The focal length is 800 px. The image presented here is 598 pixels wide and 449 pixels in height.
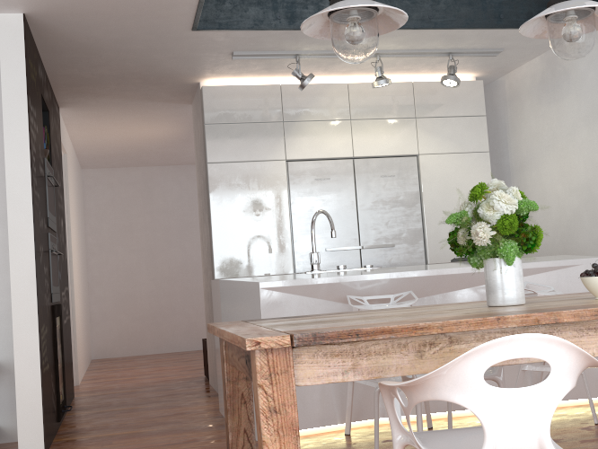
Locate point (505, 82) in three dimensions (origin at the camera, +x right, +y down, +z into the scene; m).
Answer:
(1.80, -1.24, 6.94)

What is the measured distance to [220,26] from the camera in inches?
201

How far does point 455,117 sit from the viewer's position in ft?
22.1

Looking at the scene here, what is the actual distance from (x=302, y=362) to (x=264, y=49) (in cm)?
383

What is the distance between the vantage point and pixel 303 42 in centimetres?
555

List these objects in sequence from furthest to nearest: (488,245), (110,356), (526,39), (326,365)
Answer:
1. (110,356)
2. (526,39)
3. (488,245)
4. (326,365)

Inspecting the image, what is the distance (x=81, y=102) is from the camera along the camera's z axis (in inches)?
269

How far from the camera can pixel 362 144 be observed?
257 inches

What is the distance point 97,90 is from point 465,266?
3.42 m

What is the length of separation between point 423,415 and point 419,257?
84.0 inches

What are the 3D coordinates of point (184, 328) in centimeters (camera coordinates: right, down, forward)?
(-153, 139, 1065)

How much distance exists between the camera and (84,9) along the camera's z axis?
458cm

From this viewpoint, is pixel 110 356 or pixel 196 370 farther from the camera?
pixel 110 356

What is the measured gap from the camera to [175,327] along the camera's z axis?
10.6 metres

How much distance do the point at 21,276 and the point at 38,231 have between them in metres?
0.32

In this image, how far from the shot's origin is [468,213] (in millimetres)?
2744

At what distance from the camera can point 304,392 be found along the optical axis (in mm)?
4365

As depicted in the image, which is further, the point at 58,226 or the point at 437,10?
the point at 58,226

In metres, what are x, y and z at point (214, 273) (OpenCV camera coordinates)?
(-0.66, 0.38, 6.20)

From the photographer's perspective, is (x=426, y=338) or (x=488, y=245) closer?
(x=426, y=338)

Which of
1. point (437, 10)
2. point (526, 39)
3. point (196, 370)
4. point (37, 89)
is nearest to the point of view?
point (37, 89)

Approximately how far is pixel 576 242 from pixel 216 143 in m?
2.86

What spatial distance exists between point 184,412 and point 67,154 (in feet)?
11.2
